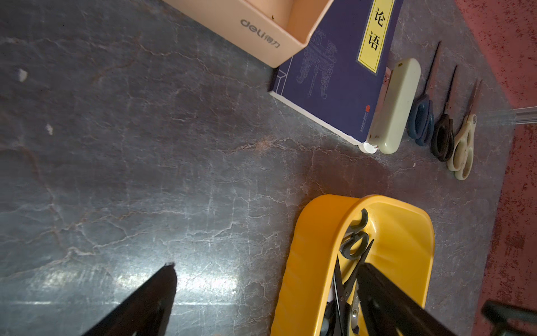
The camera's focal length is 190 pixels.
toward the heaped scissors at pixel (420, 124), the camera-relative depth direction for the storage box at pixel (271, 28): farther
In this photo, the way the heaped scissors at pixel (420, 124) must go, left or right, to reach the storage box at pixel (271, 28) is left.
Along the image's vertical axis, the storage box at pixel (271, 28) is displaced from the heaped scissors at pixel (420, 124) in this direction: up.
